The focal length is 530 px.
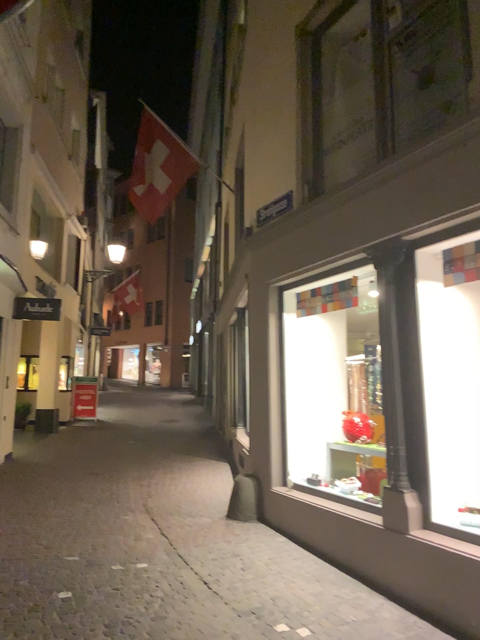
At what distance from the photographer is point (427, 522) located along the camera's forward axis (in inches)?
158

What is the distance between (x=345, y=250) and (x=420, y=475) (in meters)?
2.02

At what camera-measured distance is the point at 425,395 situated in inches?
169

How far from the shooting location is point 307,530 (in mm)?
4926

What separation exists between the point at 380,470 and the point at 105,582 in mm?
2553

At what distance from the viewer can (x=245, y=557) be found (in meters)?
4.64

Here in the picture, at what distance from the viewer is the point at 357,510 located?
4.56m

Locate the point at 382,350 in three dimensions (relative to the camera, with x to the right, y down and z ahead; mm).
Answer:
(1193, 307, 4422)

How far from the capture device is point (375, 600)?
12.9 feet

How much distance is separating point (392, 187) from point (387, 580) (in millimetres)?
3050

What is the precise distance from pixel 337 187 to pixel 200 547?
11.6ft

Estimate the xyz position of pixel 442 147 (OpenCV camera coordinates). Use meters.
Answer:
(1.45, -1.18, 3.78)

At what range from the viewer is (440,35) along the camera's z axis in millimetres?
4039

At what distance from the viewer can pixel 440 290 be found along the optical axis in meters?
4.37

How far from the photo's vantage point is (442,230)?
12.8 feet

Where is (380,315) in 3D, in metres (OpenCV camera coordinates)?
(1.19, 0.02, 4.50)

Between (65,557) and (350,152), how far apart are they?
434 cm
